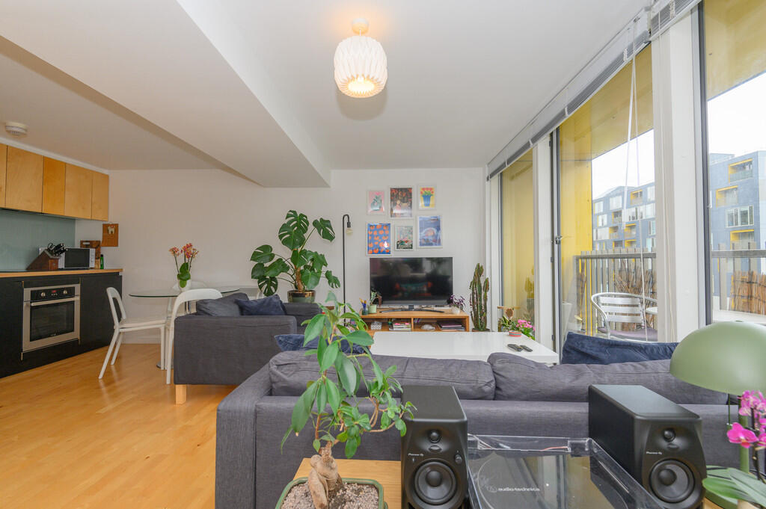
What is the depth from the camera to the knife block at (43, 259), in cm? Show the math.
Edge pixels: (26, 267), (59, 267)
True span across the line of sight ~ 34.1 cm
Span in pixels = 59 - 26 = 33 px
Focal length ~ 340 px
Depth = focal length * true span / span in pixels = 340 * 34.1 / 33 = 351.3 cm
